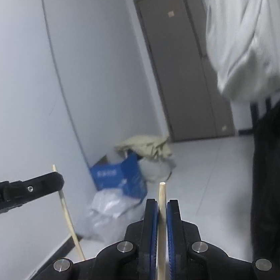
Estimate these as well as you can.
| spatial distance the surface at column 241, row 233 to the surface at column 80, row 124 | 1.26 metres |
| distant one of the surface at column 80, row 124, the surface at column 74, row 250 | the surface at column 80, row 124 |
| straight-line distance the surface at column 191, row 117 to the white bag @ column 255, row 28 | 2.27 metres |
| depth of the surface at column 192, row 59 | 2.18 metres |
